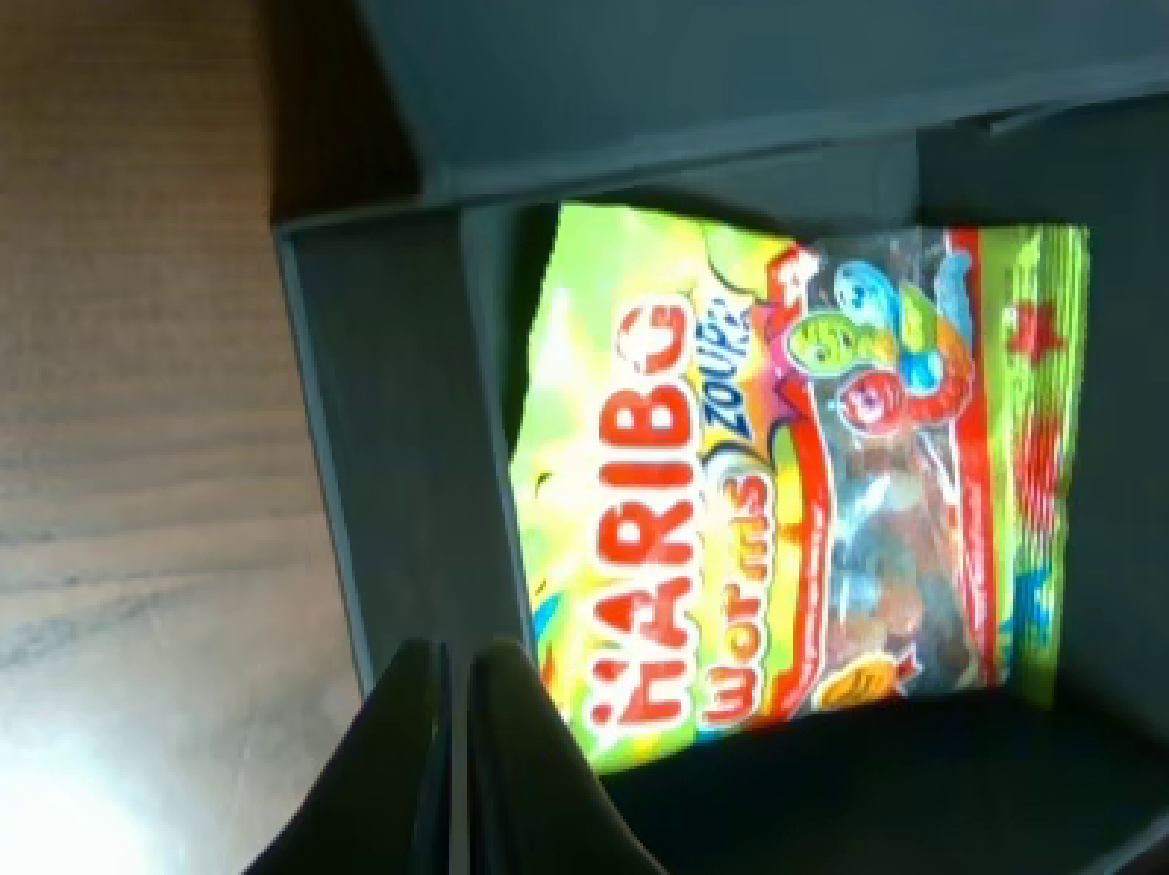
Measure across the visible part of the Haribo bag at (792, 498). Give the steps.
Physical size ≈ 12.5 cm
Endpoints: (782, 720), (805, 245)
Size in the image = √((805 − 782)² + (720 − 245)²) = 476 px
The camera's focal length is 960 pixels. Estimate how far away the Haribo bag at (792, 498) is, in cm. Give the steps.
Distance from the camera = focal length × physical size ÷ size in the image = 960 × 12.5 ÷ 476 = 25.2 cm
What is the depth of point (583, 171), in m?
0.14
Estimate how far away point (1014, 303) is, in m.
0.26
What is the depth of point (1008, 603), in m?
0.27
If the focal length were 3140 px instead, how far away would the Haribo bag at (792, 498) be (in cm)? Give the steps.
Distance from the camera = focal length × physical size ÷ size in the image = 3140 × 12.5 ÷ 476 = 82.5 cm
